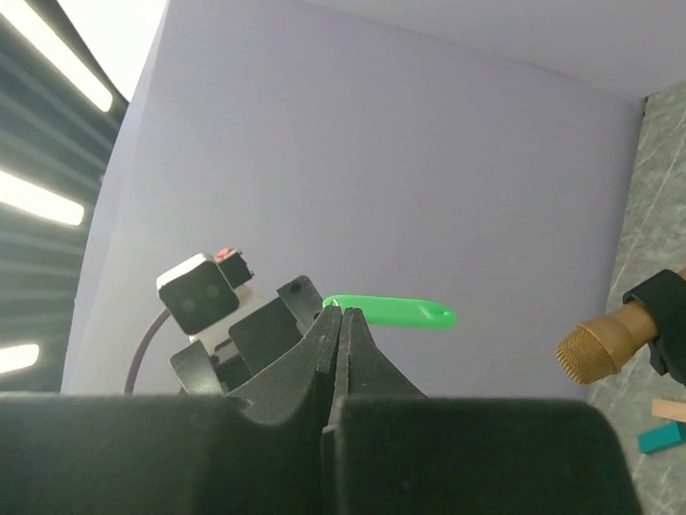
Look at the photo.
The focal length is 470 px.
Input: What depth does the camera see point [160, 21] at?
Output: 820 millimetres
Input: Depth to point [595, 344], please.
Output: 368 millimetres
Input: Depth-wise, which is further back, point [19, 244] or point [282, 282]?
Output: point [19, 244]
Input: Please report the distance between the lens and point [120, 263].
Output: 797 millimetres
Input: Measure how far point [595, 344] and point [131, 40] are from each other.
Output: 1186 millimetres
Input: Compute the depth of point [483, 348] in camera coordinates.
Output: 837 millimetres
Input: What depth does the camera see point [131, 40] at?
Output: 1116 millimetres
Input: What's the as-the-crow-flies distance from point [160, 21] to point [282, 282]?
Output: 505 millimetres
